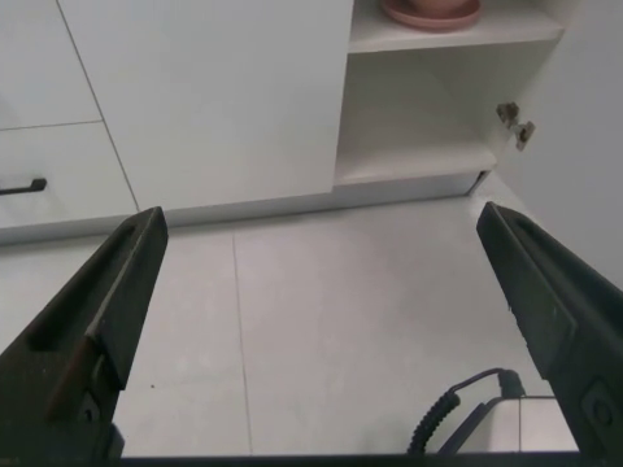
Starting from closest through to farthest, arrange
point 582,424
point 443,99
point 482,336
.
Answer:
point 582,424 → point 482,336 → point 443,99

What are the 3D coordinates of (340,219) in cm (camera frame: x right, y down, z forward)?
(6.5, -3.1, 97.3)

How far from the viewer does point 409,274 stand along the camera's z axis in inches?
34.96

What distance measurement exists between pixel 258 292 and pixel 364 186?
33.8 cm

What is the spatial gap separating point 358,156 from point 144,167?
1.473 feet

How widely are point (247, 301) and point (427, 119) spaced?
0.612m

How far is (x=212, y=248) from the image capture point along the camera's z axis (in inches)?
35.55

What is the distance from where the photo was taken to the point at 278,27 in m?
0.599

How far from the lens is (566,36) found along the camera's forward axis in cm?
72.5

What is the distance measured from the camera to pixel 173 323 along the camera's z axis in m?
0.786

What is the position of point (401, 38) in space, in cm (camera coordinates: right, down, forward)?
(14.4, -31.3, 68.8)

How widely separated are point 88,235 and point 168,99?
43.1 cm

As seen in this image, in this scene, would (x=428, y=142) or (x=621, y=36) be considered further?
(x=428, y=142)

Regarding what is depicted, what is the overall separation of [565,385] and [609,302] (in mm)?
20

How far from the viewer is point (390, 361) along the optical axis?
76.3 centimetres

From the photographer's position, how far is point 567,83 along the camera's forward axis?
2.433ft

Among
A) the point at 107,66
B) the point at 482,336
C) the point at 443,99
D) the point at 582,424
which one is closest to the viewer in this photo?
the point at 582,424

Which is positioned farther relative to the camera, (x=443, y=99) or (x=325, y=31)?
(x=443, y=99)

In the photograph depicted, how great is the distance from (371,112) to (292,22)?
1.571 ft

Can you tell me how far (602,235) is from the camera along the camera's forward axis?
0.738 meters

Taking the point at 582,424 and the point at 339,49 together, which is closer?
the point at 582,424

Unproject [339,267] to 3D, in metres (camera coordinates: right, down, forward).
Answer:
(0.057, 0.072, 0.889)

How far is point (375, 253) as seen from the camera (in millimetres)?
917
